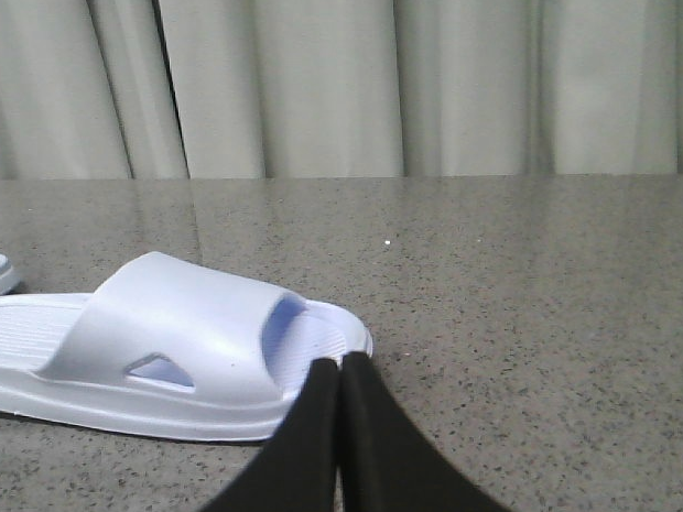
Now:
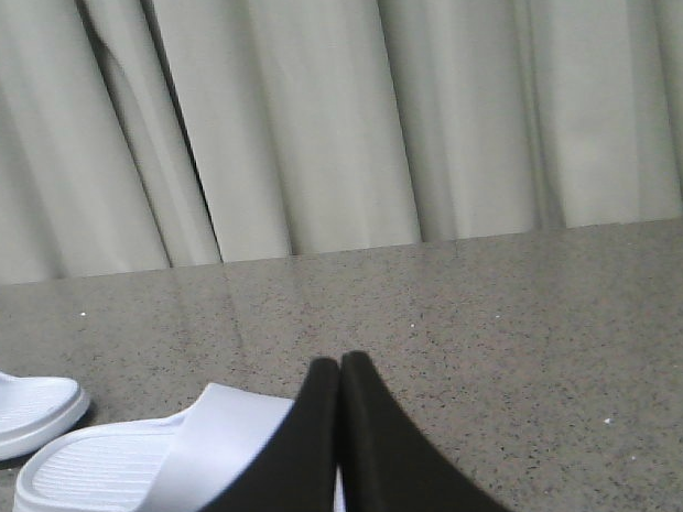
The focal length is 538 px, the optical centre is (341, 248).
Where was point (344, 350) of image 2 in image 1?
[311, 258]
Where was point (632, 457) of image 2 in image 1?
[619, 367]
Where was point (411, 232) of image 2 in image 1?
[394, 167]
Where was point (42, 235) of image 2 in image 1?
out of view
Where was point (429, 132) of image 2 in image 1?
[425, 56]
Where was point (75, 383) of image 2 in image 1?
[4, 258]
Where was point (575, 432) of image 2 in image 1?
[556, 341]
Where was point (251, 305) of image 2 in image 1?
[215, 215]
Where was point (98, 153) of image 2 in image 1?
[62, 40]
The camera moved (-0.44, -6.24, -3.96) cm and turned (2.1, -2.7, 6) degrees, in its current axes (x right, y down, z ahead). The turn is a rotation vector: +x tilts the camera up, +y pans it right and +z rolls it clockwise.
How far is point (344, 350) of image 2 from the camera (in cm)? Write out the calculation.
Match in image 1: (311, 258)
Lens distortion: small
With the camera's turn undone = (311, 258) rotated by (-2.1, 2.7, -6) degrees = (339, 279)
Shift in y = 279 - 350 = -71 px
Pixels from centre = 279 - 248 = 31 px
Depth = (focal length * move down - pixels from centre * move ahead) / shift = (538 * (-6.24) - 31 * (-3.96)) / (-71) = (-3357.12 - (-122.76)) / (-71) = -3234.36 / (-71) = 45.6 cm
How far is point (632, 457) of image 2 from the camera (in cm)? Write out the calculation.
Match in image 1: (619, 367)
Lens distortion: small
With the camera's turn undone = (619, 367) rotated by (-2.1, 2.7, -6) degrees = (667, 359)
Shift in y = 359 - 457 = -98 px
Pixels from centre = 359 - 248 = 111 px
Depth = (focal length * move down - pixels from centre * move ahead) / shift = (538 * (-6.24) - 111 * (-3.96)) / (-98) = (-3357.12 - (-439.56)) / (-98) = -2917.56 / (-98) = 29.8 cm
